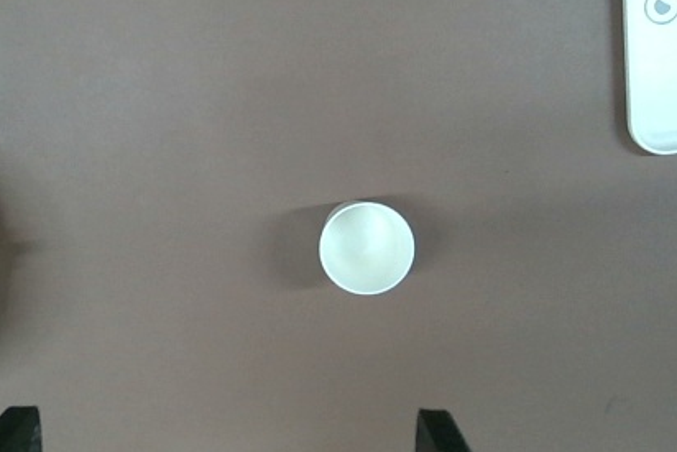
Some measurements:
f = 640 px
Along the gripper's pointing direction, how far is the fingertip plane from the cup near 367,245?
roughly 39.3 cm

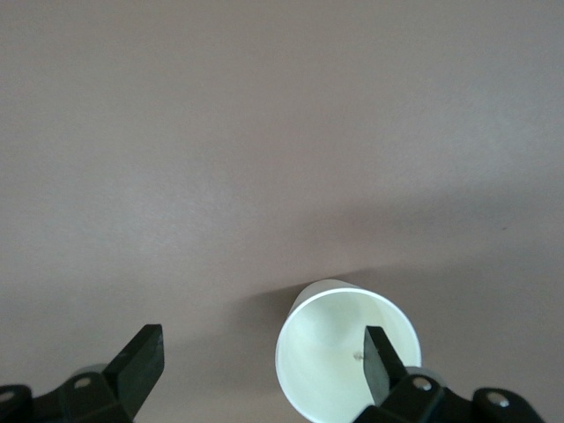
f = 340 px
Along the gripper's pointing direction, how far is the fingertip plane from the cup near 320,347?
roughly 9.2 cm

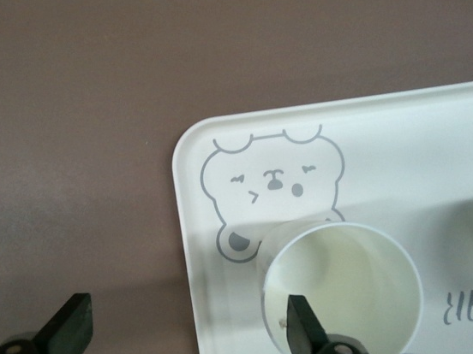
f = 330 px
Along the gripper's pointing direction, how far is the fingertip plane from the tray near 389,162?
roughly 8.2 cm

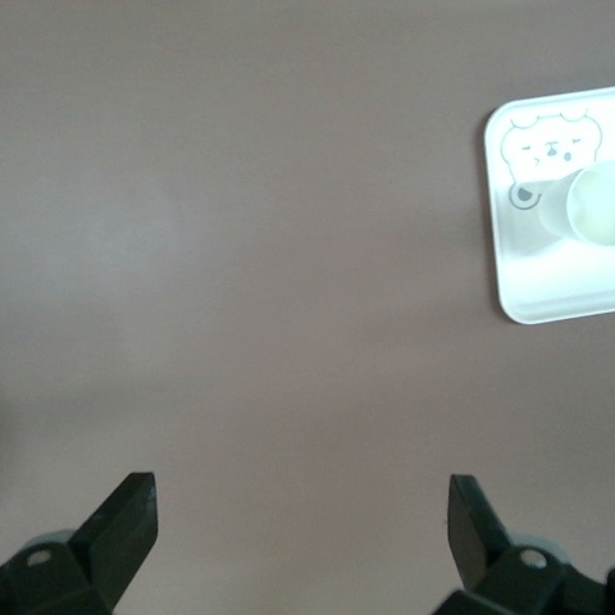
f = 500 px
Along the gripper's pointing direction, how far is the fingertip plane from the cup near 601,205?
roughly 31.5 cm

